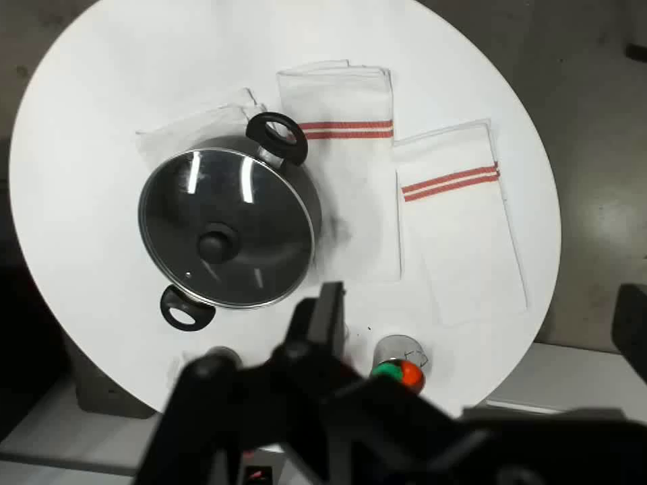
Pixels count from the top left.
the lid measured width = 24.1 cm
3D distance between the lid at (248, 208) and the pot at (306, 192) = 8.3 cm
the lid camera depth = 65.3 cm
